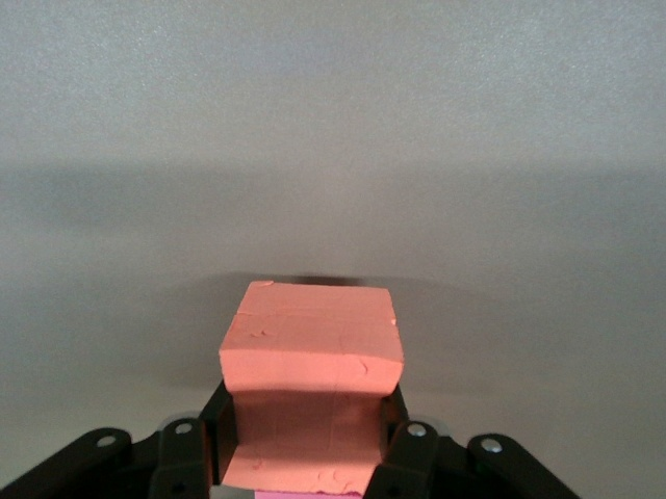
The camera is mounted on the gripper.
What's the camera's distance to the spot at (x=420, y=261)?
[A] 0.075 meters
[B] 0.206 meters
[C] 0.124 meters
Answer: B
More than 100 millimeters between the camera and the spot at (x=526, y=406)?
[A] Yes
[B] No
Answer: A
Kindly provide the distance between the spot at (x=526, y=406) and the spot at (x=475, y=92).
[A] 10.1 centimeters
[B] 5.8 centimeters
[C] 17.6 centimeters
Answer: C
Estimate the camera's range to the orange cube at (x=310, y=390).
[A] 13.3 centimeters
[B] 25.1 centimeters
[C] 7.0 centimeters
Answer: A
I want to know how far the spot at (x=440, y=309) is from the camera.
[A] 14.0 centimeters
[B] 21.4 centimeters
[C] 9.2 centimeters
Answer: B
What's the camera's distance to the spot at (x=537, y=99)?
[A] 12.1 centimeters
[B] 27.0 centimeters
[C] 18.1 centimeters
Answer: C
